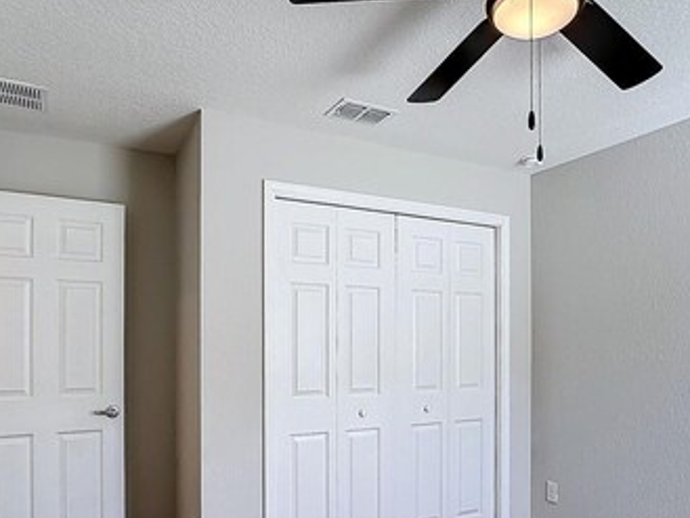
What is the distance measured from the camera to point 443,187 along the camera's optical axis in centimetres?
335

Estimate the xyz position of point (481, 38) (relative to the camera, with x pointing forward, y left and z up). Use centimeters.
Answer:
(172, -40, 62)

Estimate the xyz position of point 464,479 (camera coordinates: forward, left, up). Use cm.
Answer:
(318, -74, -136)

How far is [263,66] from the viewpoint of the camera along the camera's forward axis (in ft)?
7.69

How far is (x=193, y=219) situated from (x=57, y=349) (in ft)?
3.18

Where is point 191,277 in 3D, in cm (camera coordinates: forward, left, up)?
(278, 75, -12)

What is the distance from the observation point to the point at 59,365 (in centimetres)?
280

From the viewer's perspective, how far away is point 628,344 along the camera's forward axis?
9.41 feet

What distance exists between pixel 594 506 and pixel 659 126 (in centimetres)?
205

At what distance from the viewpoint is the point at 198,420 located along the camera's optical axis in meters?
2.53

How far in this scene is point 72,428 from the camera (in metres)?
2.78

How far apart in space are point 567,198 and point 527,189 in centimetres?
32

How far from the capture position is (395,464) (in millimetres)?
3007

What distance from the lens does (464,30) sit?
6.84 ft

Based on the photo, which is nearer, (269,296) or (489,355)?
(269,296)

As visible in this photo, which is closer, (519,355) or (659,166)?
(659,166)

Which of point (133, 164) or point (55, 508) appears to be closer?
point (55, 508)

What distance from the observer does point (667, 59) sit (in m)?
2.25

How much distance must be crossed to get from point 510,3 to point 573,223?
200 cm

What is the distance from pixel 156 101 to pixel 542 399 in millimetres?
2696

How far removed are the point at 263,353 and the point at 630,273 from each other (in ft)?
6.47
